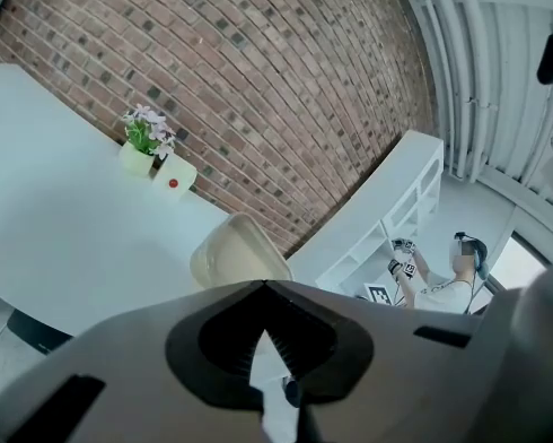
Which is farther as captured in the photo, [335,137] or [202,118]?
[335,137]

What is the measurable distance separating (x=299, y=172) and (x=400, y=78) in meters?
0.880

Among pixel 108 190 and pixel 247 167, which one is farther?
pixel 247 167

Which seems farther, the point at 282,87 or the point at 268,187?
the point at 268,187

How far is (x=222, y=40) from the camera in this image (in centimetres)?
36.2

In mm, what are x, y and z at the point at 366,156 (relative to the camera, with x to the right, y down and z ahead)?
(555, -383, 929)

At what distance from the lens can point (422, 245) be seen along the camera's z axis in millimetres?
1350

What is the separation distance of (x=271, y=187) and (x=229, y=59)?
564 mm

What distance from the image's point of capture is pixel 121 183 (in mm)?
342

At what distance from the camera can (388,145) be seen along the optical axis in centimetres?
95.2

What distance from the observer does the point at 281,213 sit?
93.0 centimetres

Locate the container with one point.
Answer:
(238, 251)

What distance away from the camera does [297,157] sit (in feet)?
2.493

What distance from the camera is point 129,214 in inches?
12.47

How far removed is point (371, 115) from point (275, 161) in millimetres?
623

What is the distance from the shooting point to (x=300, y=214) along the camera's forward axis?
39.17 inches

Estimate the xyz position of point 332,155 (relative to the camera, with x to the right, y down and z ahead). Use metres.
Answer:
(0.298, -0.341, 0.829)

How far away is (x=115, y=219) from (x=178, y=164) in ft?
0.901
